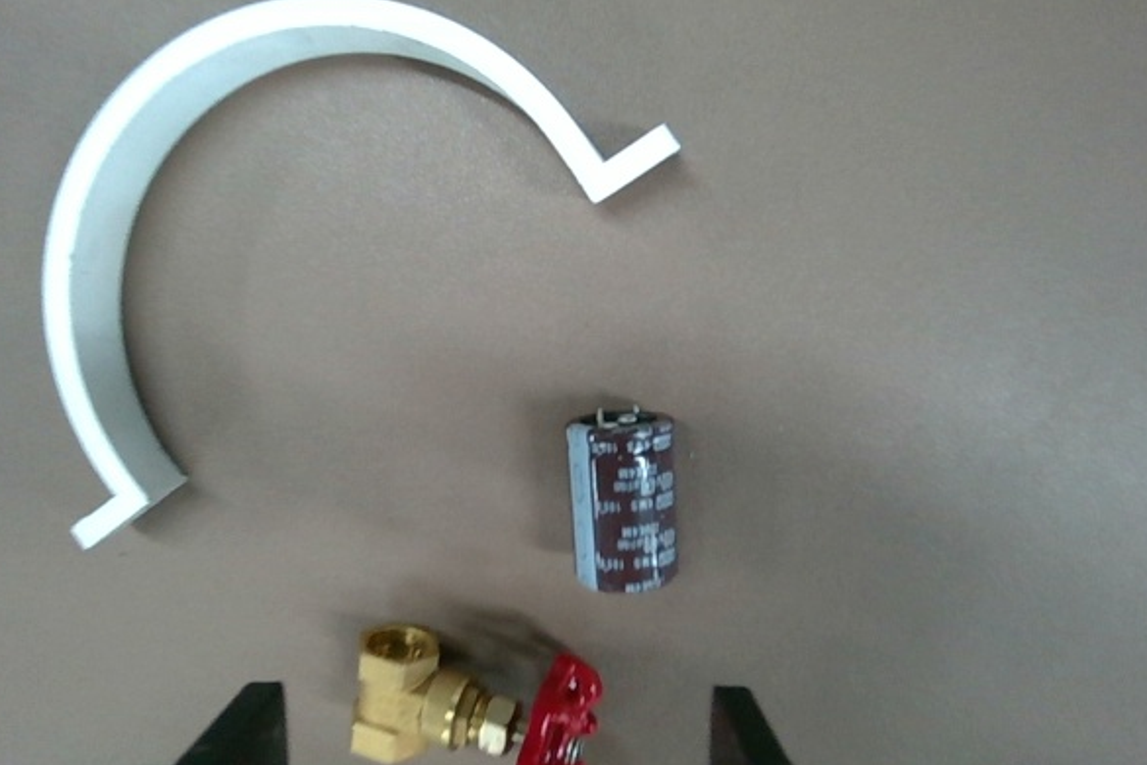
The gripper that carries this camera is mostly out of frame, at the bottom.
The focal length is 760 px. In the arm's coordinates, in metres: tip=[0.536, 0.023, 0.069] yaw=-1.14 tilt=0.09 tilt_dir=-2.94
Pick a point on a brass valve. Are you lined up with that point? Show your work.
Brass valve: pixel (471, 716)
Where the gripper would land: (518, 596)
Gap right in the image ≈ -0.013 m
Gap up in the image ≈ -0.028 m
Image right, in the arm's axes = (cos(yaw), sin(yaw)) = (cos(-1.14), sin(-1.14)) = (0.418, -0.909)
Image up, in the arm's axes = (-sin(yaw), cos(yaw)) = (0.909, 0.418)
Move = gap right * image right + gap up * image up = -0.013 * (0.418, -0.909) + (-0.028) * (0.909, 0.418) = (-0.031, 0.000) m
Goal = tip + move = (0.536, 0.023) + (-0.031, 0.000) = (0.505, 0.023) m
Length of the move = sqrt((-0.031)^2 + 0.000^2) = 0.031 m
Lined up (within 0.02 m)? 0.031 >= 0.02, so no
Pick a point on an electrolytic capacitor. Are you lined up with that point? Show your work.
Electrolytic capacitor: pixel (626, 501)
Where the gripper would land: (518, 596)
Gap right in the image ≈ 0.032 m
Gap up in the image ≈ 0.038 m
Image right, in the arm's axes = (cos(yaw), sin(yaw)) = (cos(-1.14), sin(-1.14)) = (0.418, -0.909)
Image up, in the arm's axes = (-sin(yaw), cos(yaw)) = (0.909, 0.418)
Move = gap right * image right + gap up * image up = 0.032 * (0.418, -0.909) + 0.038 * (0.909, 0.418) = (0.048, -0.013) m
Goal = tip + move = (0.536, 0.023) + (0.048, -0.013) = (0.584, 0.010) m
Length of the move = sqrt(0.048^2 + (-0.013)^2) = 0.050 m
Lined up (within 0.02 m)? 0.050 >= 0.02, so no
